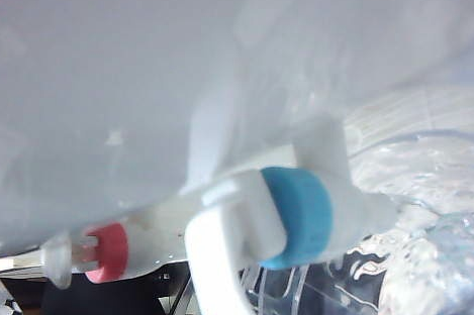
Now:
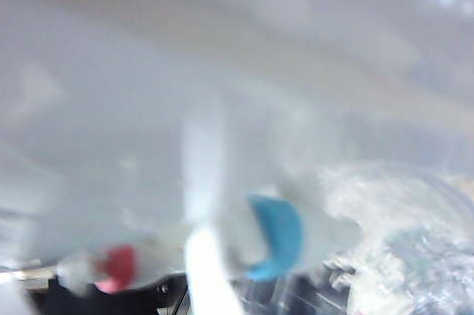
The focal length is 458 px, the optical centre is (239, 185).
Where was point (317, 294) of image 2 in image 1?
[335, 285]
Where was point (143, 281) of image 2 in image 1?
[138, 270]
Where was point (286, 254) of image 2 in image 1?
[312, 237]
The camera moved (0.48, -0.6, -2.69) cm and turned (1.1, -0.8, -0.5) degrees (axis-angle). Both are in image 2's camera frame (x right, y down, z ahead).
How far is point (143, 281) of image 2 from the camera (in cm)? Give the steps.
Same point in image 1: (138, 270)
Lens distortion: small
Corrected for the turn = (138, 270) rotated by (-1.1, 0.8, 0.5) degrees = (144, 278)
Shift in y = 278 - 281 = -3 px, too small to triangulate
Estimated depth: about 21.6 cm
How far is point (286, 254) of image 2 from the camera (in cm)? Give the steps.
Same point in image 1: (312, 237)
Lens distortion: small
Corrected for the turn = (312, 237) rotated by (-1.1, 0.8, 0.5) degrees = (318, 247)
Shift in x = 318 - 286 = 32 px
Pixels from centre = 318 - 239 = 79 px
Depth = (focal length * move right - pixels from centre * move ahead) / shift = (458 * 0.48 - 79 * (-2.69)) / 32 = (219.84 - (-212.51)) / 32 = 432.35 / 32 = 13.5 cm
